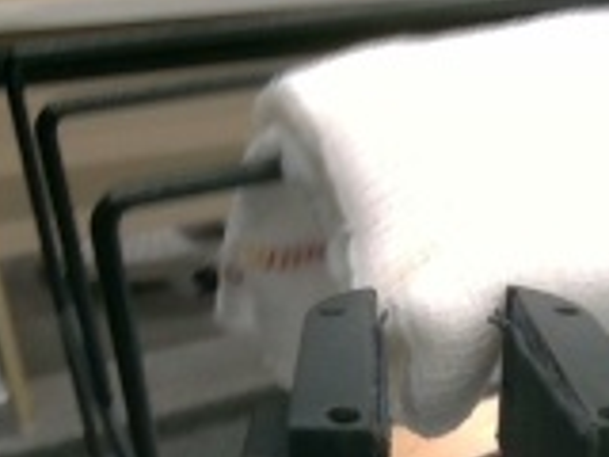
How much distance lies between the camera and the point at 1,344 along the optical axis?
1.390 meters

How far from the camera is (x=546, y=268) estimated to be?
0.456ft

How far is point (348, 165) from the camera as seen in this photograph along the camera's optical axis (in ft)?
0.508

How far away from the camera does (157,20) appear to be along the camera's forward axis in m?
1.280

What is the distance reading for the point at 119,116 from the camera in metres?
1.355

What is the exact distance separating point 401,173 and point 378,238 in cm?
1.6

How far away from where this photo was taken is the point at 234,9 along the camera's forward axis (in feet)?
4.302

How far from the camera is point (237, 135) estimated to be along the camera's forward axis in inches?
56.82

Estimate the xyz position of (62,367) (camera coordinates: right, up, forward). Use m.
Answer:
(-0.469, -0.274, 1.624)

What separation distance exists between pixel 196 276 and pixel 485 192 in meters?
1.782

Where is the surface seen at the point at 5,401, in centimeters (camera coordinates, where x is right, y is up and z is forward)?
(-50.9, -29.8, 142.2)

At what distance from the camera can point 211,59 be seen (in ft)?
3.331

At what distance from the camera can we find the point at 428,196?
0.151m

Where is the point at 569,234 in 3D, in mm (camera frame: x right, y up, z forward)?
(48, -1, 147)
